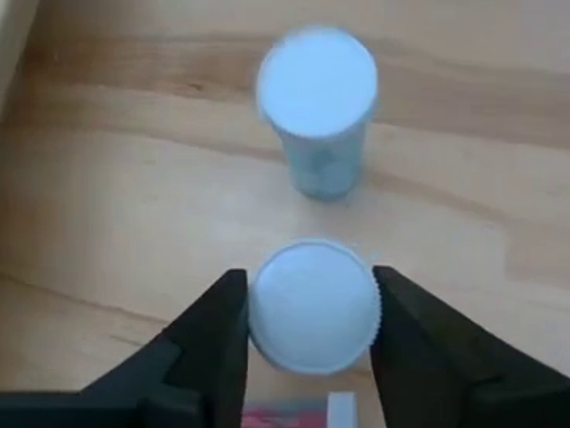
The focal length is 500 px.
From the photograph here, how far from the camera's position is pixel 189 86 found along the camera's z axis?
7.17 inches

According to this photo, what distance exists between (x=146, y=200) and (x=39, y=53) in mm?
80

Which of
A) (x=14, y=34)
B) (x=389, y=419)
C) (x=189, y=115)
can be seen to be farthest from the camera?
(x=189, y=115)

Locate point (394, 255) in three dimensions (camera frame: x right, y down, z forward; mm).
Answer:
(34, 13, 161)

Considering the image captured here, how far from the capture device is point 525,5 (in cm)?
17.3

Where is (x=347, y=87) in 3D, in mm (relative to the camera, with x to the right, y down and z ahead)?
(13, -27, 110)

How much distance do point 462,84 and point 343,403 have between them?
10.8 cm

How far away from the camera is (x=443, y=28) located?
175mm

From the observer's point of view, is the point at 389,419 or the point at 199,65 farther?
the point at 199,65

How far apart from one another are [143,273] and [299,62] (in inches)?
3.67

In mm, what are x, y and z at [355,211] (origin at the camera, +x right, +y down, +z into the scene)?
(22, -1, 165)

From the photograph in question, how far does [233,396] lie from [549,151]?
12.9 cm

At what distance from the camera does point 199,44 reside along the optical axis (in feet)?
0.609

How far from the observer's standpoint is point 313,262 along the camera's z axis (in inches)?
3.91

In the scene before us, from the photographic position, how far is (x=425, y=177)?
165mm

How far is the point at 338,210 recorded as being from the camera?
166 mm

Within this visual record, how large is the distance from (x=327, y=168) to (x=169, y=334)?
7.2 centimetres

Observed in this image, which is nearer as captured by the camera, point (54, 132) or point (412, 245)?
point (412, 245)

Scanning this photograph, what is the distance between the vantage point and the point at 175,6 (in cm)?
19.1

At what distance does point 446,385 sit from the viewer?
2.74 inches

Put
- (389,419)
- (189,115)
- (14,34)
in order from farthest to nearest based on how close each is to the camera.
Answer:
(189,115) > (14,34) > (389,419)

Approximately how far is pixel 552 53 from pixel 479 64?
0.023 metres

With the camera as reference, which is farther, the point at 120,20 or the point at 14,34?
the point at 120,20
